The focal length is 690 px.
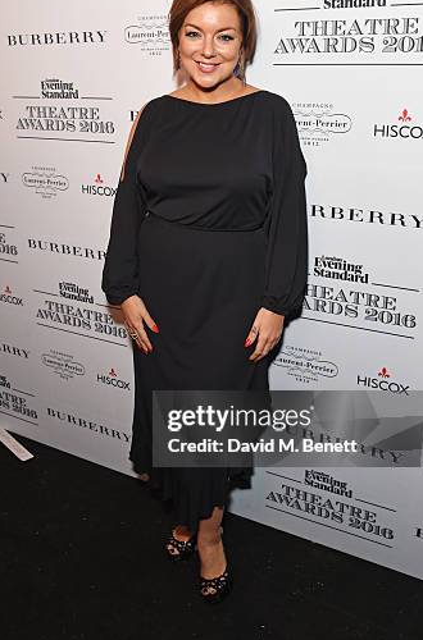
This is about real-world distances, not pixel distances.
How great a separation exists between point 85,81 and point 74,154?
244mm

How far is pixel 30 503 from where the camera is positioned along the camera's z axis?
247cm

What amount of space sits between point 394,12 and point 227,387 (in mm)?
1027

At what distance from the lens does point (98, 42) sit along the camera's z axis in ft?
6.89

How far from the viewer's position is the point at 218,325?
1.80 meters

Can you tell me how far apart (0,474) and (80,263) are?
2.88ft

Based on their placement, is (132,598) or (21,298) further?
(21,298)

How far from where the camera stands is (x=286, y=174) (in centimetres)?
171

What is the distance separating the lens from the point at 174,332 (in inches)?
72.4

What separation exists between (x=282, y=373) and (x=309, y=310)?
0.24 m

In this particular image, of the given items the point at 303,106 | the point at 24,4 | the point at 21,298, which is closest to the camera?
the point at 303,106

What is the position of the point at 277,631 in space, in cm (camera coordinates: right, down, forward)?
(18, 87, 194)

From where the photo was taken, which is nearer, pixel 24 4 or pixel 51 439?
pixel 24 4

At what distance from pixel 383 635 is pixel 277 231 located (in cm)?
116

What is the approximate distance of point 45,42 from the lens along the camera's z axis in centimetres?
221

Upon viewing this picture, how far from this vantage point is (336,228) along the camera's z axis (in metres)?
1.89

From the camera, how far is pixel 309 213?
192 centimetres

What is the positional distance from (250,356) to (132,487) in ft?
3.17

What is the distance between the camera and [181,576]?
214 centimetres

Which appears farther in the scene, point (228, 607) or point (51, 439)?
point (51, 439)

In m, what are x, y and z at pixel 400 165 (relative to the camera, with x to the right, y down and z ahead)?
(0.48, -0.39, 1.74)

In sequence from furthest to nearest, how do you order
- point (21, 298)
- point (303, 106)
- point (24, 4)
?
1. point (21, 298)
2. point (24, 4)
3. point (303, 106)

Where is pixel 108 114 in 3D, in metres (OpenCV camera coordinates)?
(-0.33, -0.65, 2.16)
